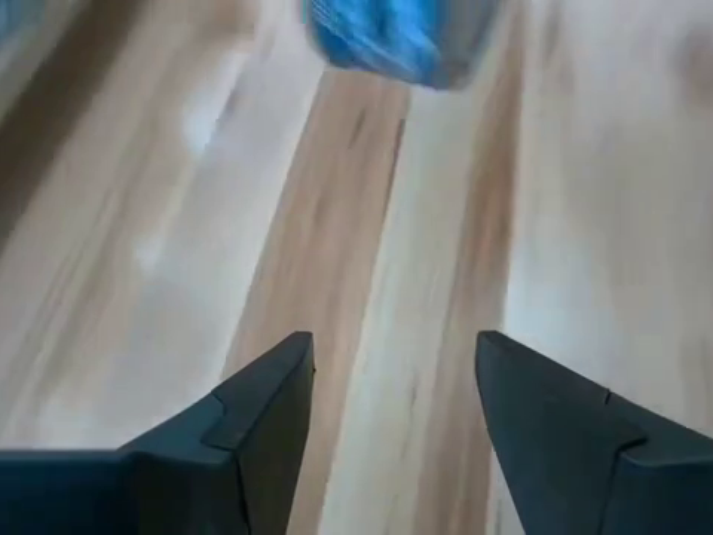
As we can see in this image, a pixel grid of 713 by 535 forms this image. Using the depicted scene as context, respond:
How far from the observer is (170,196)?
0.663ft

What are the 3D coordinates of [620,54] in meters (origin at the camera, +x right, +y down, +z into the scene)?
(0.103, -0.083, 0.187)

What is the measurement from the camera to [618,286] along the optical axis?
0.146m

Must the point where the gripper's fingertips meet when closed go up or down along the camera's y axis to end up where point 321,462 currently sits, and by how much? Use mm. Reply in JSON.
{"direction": "down", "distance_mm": 37}

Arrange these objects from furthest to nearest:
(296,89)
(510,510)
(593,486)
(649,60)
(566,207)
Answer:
(296,89)
(649,60)
(566,207)
(510,510)
(593,486)

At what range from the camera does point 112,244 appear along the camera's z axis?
0.646ft

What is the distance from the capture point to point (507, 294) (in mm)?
152

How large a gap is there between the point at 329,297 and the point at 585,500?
0.110m

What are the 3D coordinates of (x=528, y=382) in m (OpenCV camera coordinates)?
(0.029, 0.019, 0.081)

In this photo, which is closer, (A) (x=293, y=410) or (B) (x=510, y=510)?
(A) (x=293, y=410)

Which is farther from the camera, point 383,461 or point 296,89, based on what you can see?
point 296,89

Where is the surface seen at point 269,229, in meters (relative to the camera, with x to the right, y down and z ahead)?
(-0.033, -0.014, 0.183)

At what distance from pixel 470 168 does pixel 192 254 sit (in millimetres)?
110

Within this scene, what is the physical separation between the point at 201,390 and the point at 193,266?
0.159 ft

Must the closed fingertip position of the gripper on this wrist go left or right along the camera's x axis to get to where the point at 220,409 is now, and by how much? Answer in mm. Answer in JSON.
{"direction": "left", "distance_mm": 29}

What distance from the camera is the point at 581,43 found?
194 millimetres

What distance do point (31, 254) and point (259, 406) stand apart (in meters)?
0.185

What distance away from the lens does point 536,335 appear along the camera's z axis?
144mm

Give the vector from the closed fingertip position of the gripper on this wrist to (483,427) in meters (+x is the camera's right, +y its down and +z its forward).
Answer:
(0.026, 0.025, 0.026)

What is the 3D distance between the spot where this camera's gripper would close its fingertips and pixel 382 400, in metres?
0.041

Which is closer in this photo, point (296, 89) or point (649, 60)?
point (649, 60)

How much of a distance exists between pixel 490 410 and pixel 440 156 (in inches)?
4.37

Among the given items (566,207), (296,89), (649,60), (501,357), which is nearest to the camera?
(501,357)

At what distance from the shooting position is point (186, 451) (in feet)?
0.180

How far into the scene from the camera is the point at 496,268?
0.514 ft

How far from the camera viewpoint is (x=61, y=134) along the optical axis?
0.237 m

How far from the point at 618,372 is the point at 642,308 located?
2.1 cm
